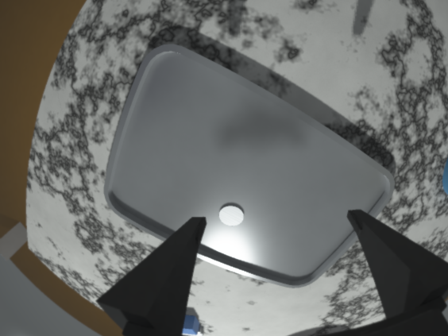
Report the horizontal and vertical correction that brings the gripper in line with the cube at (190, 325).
left by 115 millimetres, down by 268 millimetres
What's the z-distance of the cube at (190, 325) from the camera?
248 millimetres
